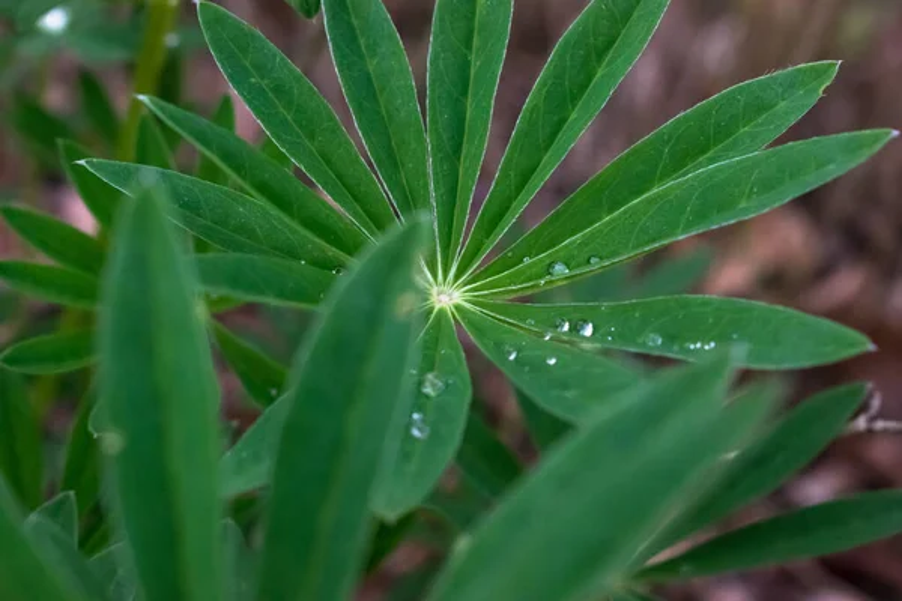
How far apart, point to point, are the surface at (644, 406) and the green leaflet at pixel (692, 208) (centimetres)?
5.4 cm
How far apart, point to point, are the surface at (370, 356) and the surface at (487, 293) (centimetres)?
5.8 cm
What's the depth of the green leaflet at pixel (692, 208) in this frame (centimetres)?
18.5 cm
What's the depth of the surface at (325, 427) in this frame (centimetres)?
14.7 cm
